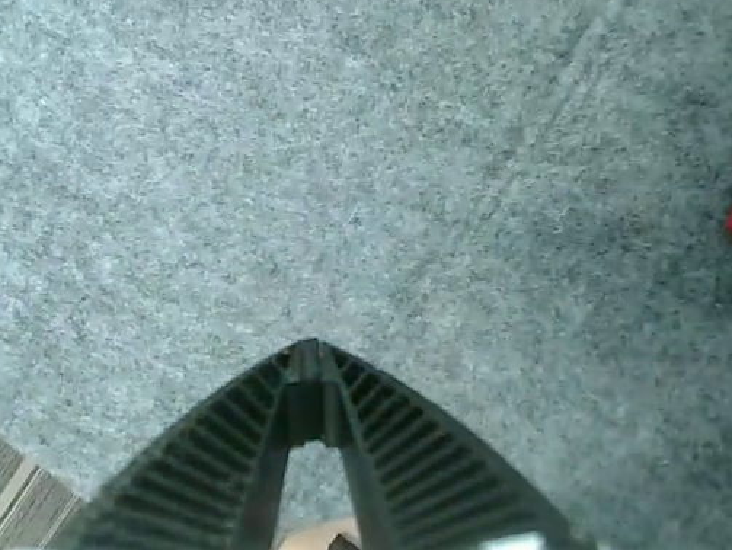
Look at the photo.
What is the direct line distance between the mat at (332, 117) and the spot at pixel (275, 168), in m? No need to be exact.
about 0.03 metres

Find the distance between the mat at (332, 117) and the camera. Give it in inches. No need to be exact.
about 9 inches

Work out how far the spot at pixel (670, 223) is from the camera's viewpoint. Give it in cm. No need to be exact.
about 21 centimetres

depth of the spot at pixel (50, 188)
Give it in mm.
about 235 millimetres

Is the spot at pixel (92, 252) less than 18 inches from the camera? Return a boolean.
true

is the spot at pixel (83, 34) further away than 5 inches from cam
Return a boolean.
true

